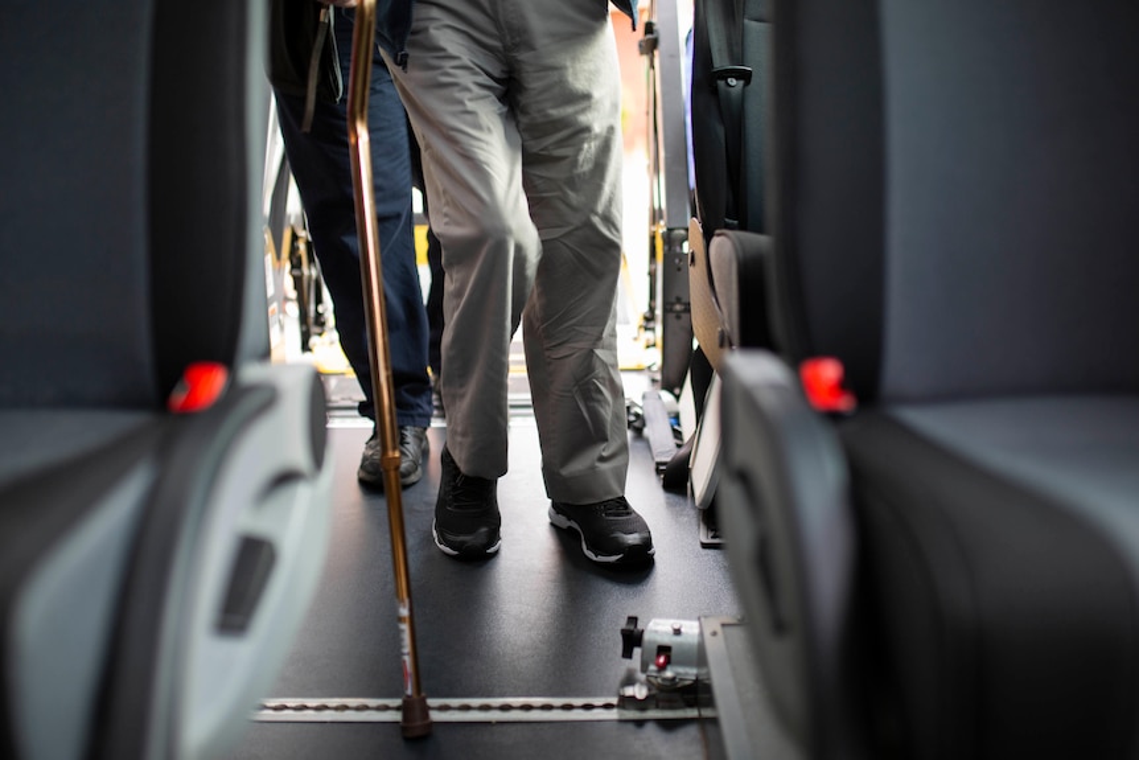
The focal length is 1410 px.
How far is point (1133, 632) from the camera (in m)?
1.208
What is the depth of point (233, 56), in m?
1.400
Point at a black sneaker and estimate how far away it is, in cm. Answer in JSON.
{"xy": [465, 513], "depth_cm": 218.0}
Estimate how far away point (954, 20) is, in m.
1.459
